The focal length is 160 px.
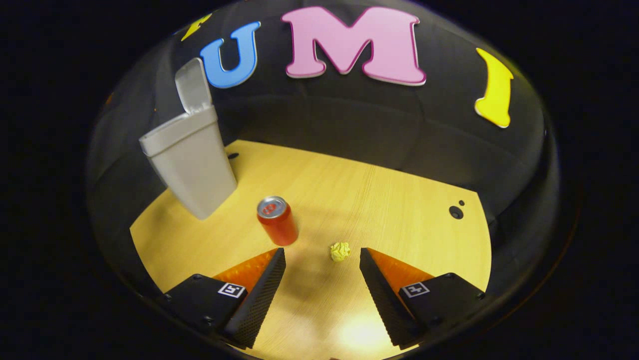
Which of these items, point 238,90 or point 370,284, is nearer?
point 370,284

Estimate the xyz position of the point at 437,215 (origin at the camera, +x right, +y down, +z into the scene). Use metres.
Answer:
(0.323, 0.099, 0.349)

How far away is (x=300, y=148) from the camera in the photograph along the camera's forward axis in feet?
1.931

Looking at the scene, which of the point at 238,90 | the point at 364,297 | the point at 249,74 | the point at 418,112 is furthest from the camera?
the point at 238,90

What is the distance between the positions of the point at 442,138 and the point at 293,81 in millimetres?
451

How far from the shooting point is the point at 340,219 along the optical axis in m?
0.366

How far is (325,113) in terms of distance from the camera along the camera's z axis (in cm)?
42.2

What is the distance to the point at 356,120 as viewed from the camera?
1.331 feet

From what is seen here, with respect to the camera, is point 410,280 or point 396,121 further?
point 396,121

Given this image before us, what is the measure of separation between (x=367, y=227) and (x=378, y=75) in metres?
0.409

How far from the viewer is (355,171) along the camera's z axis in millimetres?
502

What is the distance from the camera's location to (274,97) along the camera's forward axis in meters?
0.421

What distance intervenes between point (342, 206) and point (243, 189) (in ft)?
0.978

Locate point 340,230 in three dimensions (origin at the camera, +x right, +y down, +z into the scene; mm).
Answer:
(44, 117, 340)

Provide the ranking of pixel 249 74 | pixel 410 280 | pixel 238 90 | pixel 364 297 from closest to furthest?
1. pixel 410 280
2. pixel 364 297
3. pixel 249 74
4. pixel 238 90

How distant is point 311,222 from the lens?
360 mm

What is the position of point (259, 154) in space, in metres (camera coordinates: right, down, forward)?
(-0.245, -0.135, 0.596)

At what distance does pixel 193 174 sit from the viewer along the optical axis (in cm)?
29.1

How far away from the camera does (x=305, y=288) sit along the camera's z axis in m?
0.236

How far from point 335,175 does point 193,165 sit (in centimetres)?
40.0

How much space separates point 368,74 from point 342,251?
0.444 m

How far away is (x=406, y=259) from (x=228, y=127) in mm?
873
